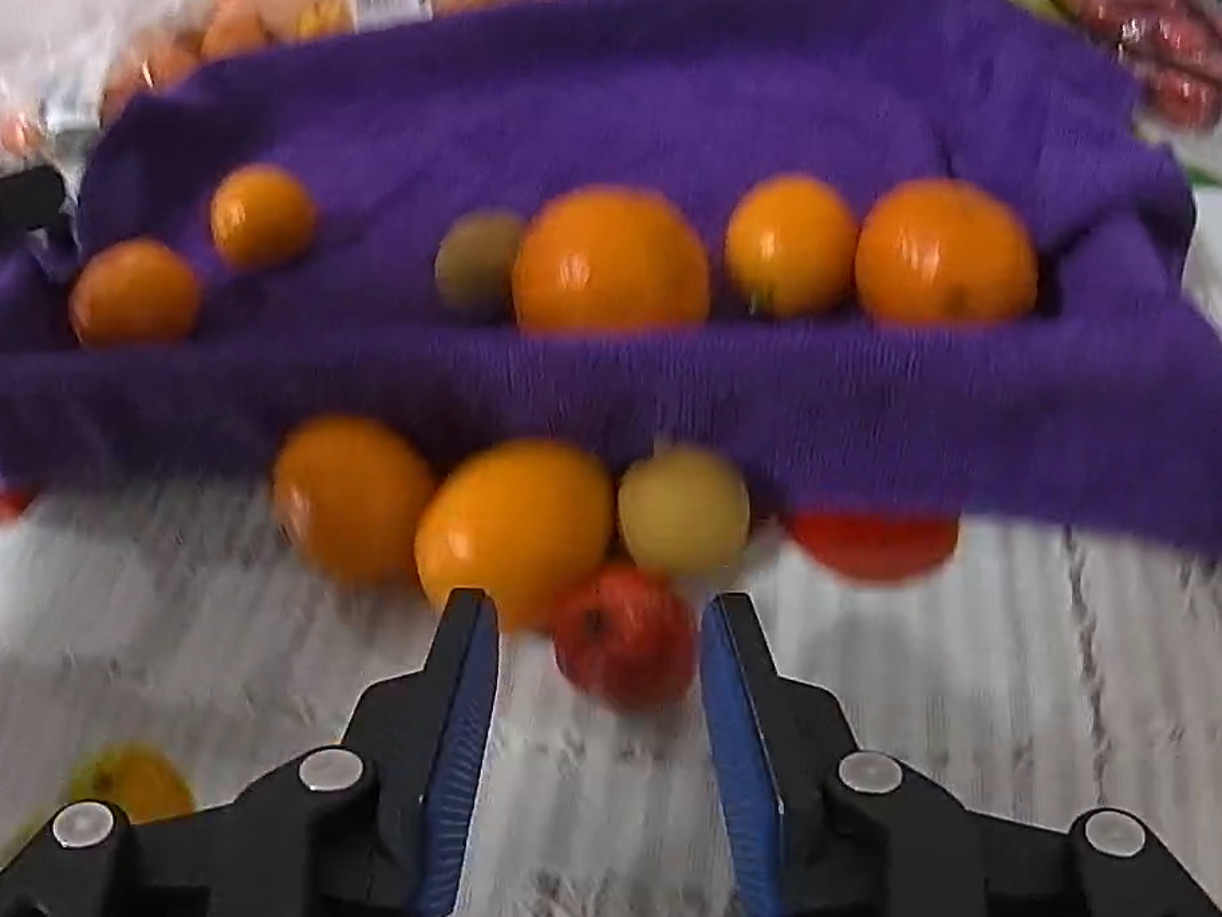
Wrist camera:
What's the minimum gripper opening that fits around the yellow fruit at x=682, y=511? Use centimetres. Just the number.
2.4
What's the minimum gripper opening that fits around the small red fruit at x=623, y=637? Use centimetres. Just the number.
2.4
Report the depth value at the small red fruit at x=623, y=637. Use centimetres. Just the number.
13.0
How far does the purple towel lie from the point of view of this shot? Use centimetres. Just the number.
14.6
